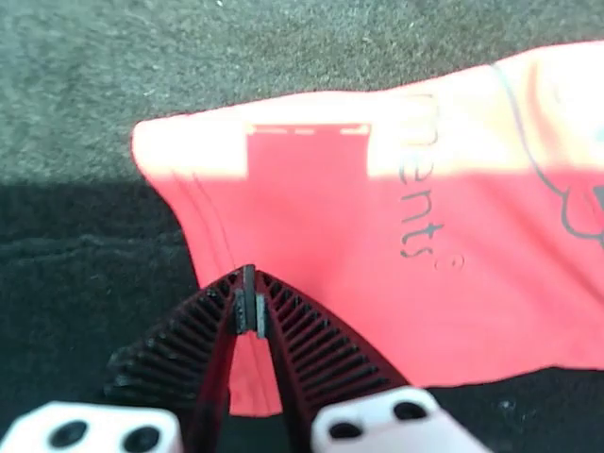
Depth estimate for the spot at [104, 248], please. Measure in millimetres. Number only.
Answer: 163
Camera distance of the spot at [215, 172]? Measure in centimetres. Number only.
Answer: 14.8
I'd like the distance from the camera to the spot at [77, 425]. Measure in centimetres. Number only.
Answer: 7.0
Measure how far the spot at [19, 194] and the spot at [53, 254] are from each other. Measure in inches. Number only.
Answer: 1.0
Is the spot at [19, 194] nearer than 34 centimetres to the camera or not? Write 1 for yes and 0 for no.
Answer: 1
